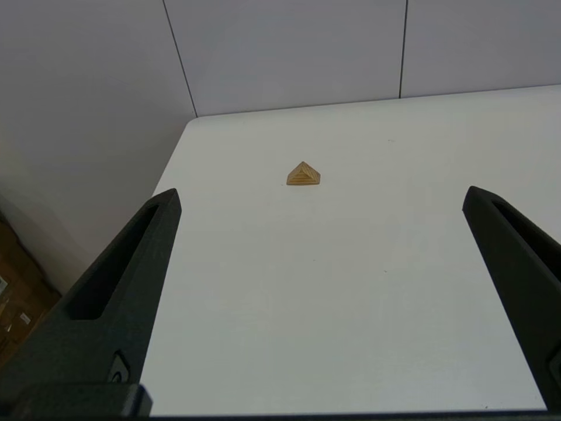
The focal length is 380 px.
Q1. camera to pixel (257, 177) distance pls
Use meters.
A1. It's roughly 0.568 m from the lens.

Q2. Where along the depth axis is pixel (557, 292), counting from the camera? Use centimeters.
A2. 7.3 cm or so.

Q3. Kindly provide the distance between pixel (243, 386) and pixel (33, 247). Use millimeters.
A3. Best guess: 1030 mm.

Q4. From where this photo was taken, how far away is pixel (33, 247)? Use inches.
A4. Looks like 43.5 in.

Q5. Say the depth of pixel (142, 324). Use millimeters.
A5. I'd say 86 mm.

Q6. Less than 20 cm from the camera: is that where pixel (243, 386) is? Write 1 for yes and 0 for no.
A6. 0

